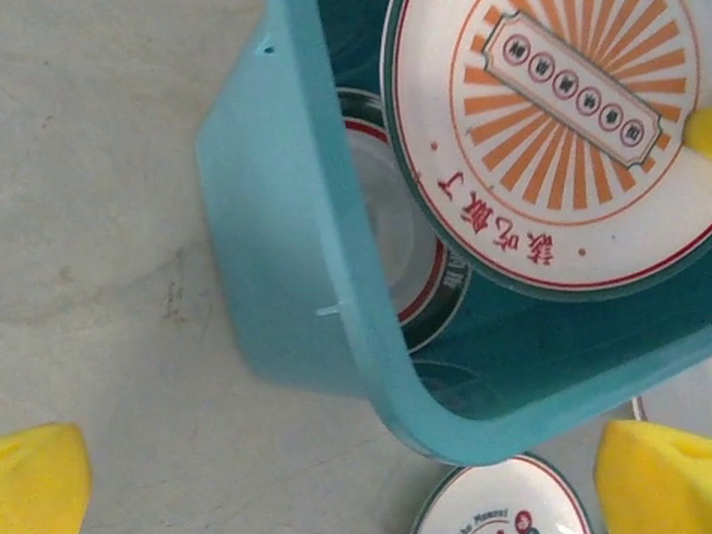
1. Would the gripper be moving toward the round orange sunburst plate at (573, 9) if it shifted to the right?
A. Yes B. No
A.
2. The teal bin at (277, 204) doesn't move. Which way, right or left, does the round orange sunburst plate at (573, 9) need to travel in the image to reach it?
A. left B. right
A.
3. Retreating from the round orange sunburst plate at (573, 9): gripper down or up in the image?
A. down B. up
A.
